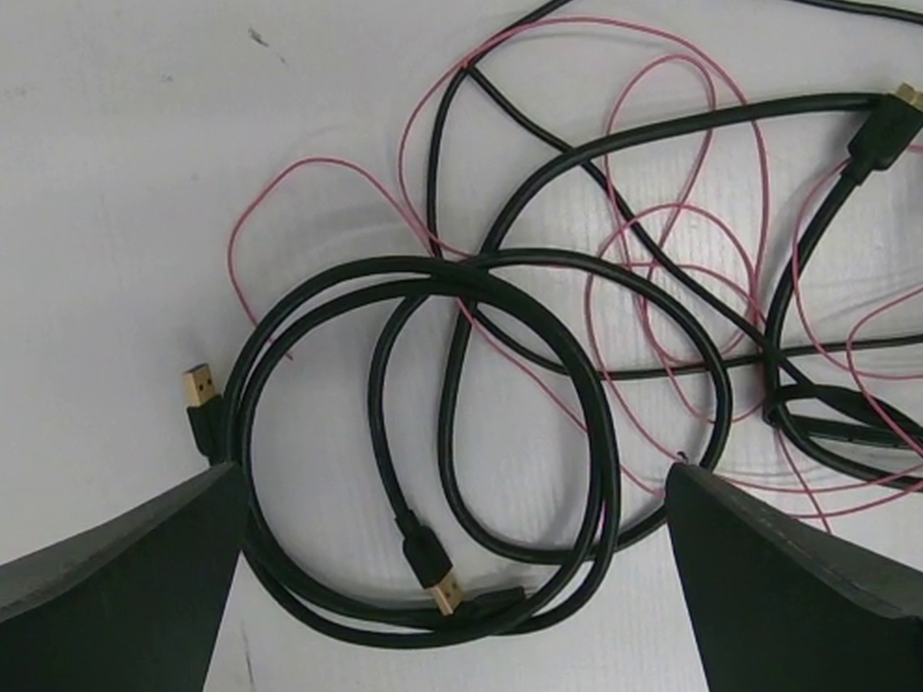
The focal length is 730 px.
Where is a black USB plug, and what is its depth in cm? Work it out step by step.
Pixel: (897, 118)
Endpoints: (852, 179), (918, 91)
Span in pixels = sqrt((918 - 852)^2 + (179 - 91)^2) = 110 px
Actual span: about 3.2 cm
Depth = focal length * actual span / span in pixels = 730 * 3.2 / 110 = 21.2 cm
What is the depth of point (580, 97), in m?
0.241
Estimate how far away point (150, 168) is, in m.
0.250
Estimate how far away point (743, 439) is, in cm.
26.1
